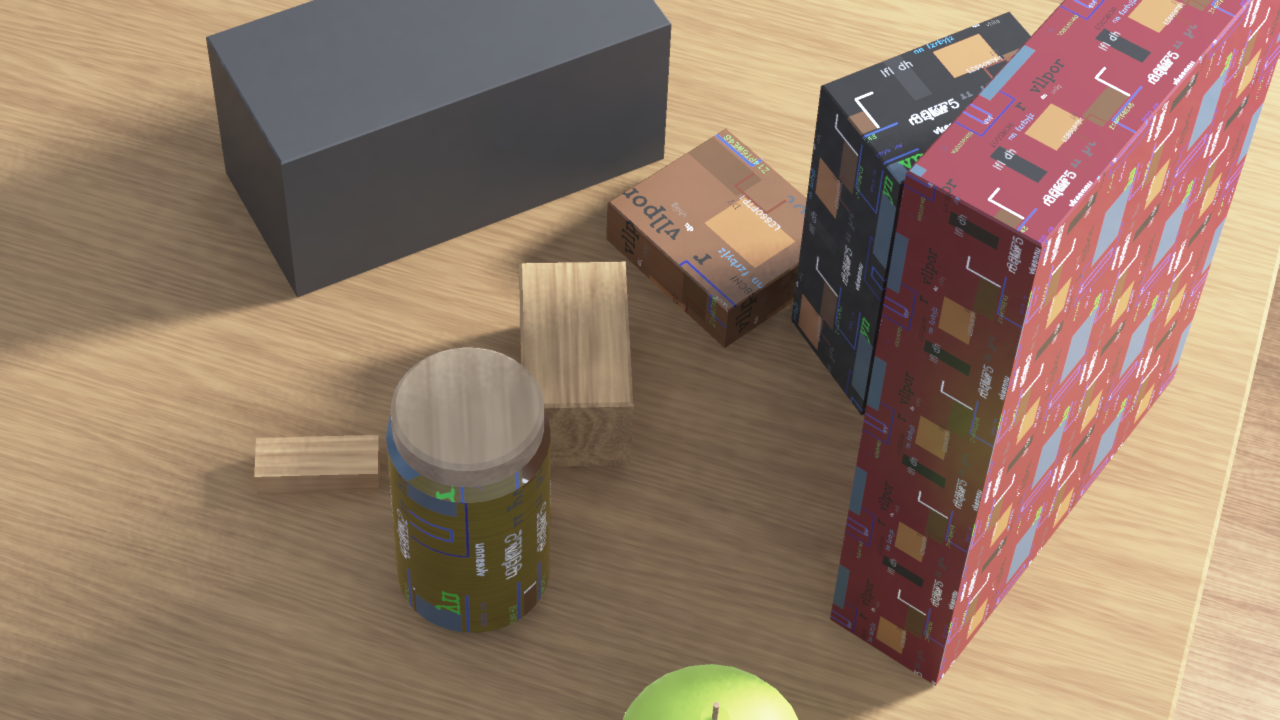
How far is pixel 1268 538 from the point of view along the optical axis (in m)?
1.97

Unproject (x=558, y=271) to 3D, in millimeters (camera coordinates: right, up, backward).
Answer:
(-37, 40, -1147)

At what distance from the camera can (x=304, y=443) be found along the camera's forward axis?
112.6 centimetres

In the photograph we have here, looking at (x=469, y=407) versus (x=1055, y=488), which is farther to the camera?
(x=1055, y=488)

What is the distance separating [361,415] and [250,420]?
0.05 m

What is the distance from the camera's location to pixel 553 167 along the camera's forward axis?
121.4 cm

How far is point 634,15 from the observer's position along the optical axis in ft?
3.87

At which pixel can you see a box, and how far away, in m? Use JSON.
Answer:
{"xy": [715, 235], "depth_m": 1.187}

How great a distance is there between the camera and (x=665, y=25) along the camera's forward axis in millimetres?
1177

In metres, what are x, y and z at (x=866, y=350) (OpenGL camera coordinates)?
(0.100, 0.004, -1.128)

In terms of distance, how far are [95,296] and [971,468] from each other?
17.68 inches

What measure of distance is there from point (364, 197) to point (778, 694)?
0.31 metres

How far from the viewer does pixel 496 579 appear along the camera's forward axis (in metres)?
1.05

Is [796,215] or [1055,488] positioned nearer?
[1055,488]

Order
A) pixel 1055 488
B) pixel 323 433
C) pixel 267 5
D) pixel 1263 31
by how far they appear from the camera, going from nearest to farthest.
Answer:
pixel 1263 31 < pixel 1055 488 < pixel 323 433 < pixel 267 5

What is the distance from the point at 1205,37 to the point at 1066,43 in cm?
5.0

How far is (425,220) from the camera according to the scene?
3.925ft

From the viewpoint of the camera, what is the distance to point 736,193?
1203 millimetres
